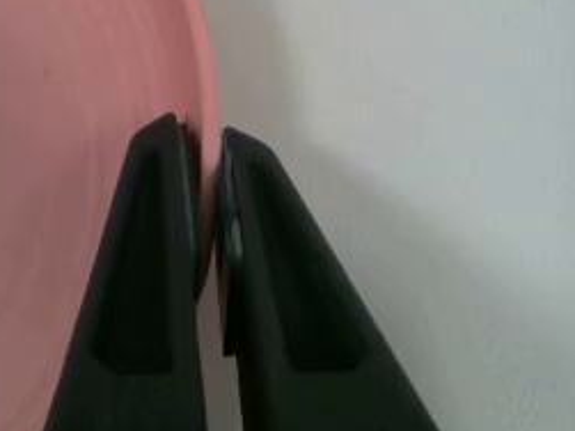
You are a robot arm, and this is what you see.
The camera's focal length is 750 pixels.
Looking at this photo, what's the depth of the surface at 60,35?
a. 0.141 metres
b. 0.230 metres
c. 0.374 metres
a
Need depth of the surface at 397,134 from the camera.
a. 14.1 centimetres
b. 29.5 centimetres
a
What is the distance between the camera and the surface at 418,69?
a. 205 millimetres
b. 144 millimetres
b
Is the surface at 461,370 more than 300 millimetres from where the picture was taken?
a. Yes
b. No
b
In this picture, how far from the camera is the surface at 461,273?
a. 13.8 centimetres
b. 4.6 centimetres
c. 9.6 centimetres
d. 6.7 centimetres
a
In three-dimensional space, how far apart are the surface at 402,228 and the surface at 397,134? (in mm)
17 millimetres.
